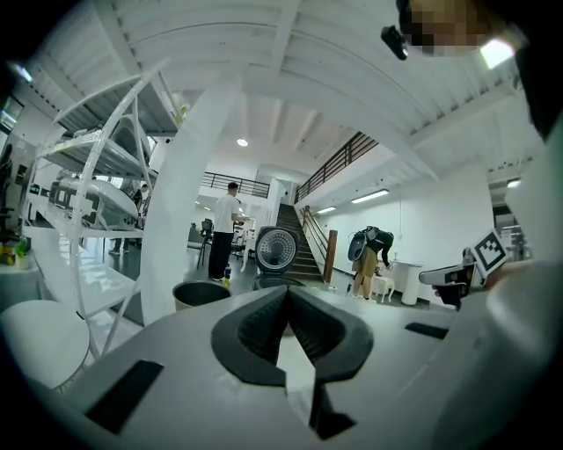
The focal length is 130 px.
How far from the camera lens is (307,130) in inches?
191.14

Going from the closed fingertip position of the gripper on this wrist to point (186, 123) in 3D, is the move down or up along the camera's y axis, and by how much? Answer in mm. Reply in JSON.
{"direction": "up", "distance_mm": 788}

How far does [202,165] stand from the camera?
882 millimetres

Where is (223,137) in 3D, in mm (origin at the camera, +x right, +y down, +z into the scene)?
(-2966, -4215, 5488)

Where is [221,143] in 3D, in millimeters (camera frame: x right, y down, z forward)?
(-3097, -3915, 5554)

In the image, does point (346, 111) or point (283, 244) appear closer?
point (283, 244)

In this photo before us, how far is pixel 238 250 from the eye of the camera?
446.4 cm

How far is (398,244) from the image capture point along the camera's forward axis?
2.476 meters

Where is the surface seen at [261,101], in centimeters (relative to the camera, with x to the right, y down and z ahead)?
(-84.5, -451.7, 383.1)

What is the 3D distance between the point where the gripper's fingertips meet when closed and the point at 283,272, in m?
0.705

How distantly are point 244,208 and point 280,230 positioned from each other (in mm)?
5682

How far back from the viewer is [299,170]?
6.689 metres

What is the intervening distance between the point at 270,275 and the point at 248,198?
19.356ft

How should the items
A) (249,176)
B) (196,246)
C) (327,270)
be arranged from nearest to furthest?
(196,246) → (327,270) → (249,176)

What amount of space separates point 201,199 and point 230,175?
1765mm

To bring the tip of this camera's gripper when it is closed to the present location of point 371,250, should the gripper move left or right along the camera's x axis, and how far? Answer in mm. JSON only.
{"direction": "right", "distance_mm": 1344}

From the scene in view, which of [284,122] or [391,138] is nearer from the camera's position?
[391,138]

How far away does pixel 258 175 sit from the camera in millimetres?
6409

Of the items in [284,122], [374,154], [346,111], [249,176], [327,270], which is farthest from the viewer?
[249,176]

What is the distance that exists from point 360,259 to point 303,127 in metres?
5.492

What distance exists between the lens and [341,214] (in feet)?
15.107

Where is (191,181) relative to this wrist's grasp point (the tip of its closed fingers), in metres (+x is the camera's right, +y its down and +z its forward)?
(-0.662, -0.349, 0.686)

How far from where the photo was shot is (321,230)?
3716 mm

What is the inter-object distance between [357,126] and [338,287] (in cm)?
298.2

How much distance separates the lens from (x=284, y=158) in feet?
20.851

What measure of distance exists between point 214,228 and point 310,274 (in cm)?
237.4

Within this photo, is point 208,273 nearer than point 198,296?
No
